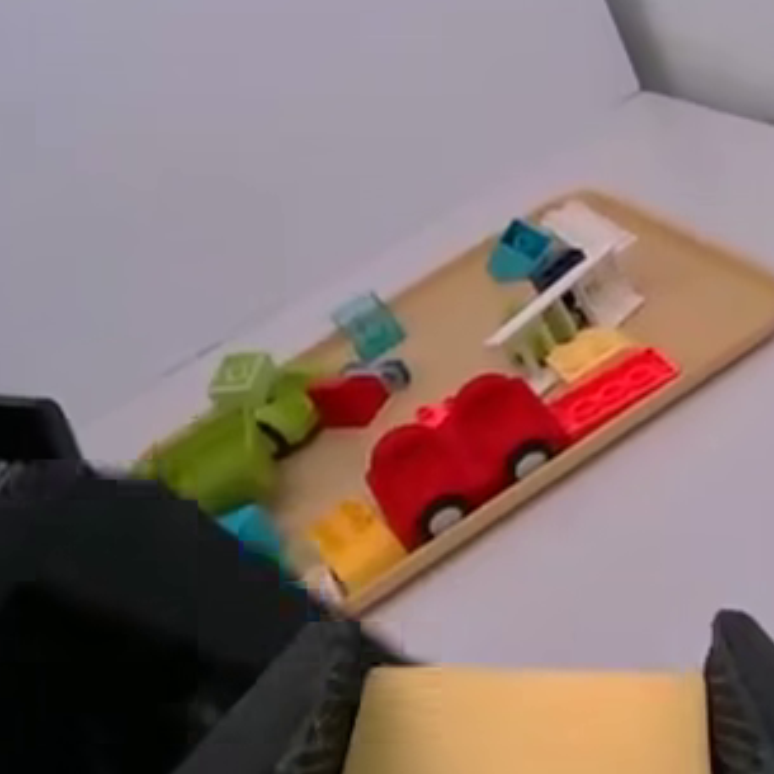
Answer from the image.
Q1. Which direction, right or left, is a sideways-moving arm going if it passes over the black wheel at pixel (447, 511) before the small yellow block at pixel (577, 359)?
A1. right

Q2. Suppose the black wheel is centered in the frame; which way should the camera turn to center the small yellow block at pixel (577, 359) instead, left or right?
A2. right

